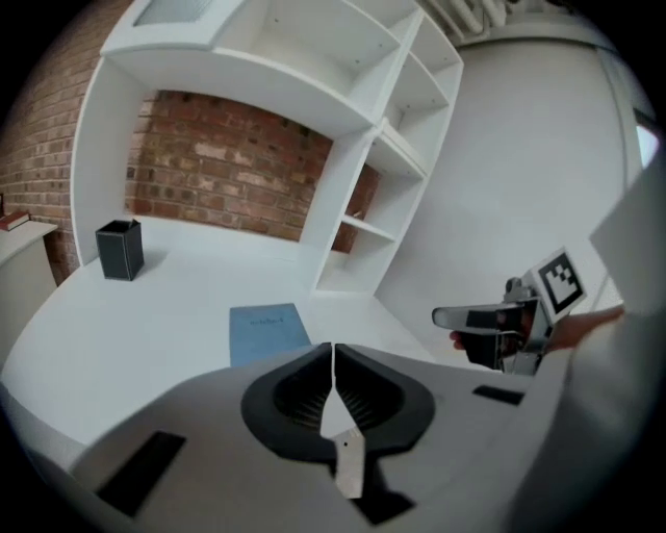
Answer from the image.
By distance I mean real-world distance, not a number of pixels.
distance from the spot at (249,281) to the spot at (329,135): 0.568 m
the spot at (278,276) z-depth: 0.513 m
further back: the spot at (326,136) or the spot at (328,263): The spot at (328,263)
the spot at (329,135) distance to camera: 0.476 m
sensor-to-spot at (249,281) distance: 0.425 m
